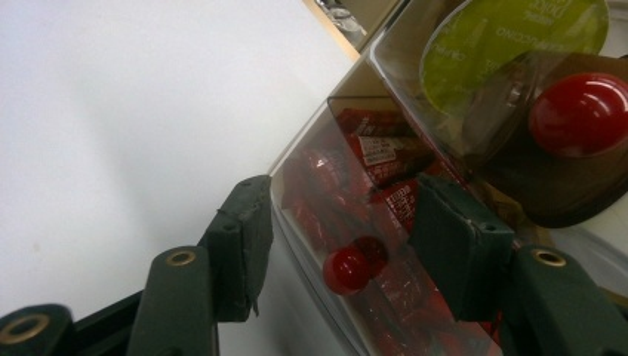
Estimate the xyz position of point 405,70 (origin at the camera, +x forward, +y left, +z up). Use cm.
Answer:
(11.3, -3.2, 3.8)

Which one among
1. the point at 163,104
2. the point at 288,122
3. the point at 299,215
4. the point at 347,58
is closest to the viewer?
the point at 299,215

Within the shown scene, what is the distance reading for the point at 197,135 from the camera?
0.19 m

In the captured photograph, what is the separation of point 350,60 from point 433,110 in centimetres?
30.2

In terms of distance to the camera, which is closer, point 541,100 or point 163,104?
point 541,100

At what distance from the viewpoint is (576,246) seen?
3.54 inches

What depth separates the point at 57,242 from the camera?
4.84 inches

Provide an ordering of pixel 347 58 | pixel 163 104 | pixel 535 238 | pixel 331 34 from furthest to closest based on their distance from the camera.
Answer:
pixel 331 34
pixel 347 58
pixel 163 104
pixel 535 238

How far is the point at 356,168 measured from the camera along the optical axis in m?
0.13

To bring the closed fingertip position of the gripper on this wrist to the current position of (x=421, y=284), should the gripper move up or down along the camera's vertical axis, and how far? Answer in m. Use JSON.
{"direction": "down", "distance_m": 0.028}

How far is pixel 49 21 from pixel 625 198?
0.26m

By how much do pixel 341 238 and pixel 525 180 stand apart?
2.85 inches

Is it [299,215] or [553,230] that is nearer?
[553,230]

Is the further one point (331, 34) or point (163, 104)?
point (331, 34)

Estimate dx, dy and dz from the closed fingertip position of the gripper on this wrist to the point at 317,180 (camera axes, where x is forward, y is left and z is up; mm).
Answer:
(29, 7, 6)

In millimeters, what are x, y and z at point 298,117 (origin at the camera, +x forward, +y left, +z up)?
(261, 12, 49)

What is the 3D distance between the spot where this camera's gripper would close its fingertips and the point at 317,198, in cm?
3.2

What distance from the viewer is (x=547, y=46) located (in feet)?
0.31

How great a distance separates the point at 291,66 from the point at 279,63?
0.047 ft

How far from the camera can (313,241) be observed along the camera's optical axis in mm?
154

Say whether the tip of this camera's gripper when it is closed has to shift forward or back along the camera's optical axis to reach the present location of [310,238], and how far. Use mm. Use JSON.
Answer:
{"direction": "forward", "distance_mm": 42}

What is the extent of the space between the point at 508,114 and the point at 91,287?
151 millimetres

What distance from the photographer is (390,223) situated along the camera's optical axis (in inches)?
4.48

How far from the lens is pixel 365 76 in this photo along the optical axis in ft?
0.42

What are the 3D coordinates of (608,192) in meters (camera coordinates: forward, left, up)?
(0.076, -0.070, -0.003)

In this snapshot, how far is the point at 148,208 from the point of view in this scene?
150mm
